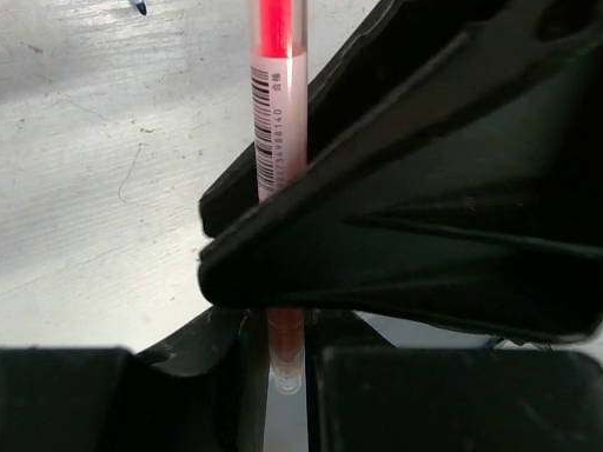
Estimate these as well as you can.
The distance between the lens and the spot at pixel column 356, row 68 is four inches.
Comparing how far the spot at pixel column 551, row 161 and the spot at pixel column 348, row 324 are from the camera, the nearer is the spot at pixel column 551, row 161.
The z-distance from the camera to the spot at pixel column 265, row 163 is three inches.
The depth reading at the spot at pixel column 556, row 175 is three inches.
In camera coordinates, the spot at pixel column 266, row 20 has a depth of three inches.
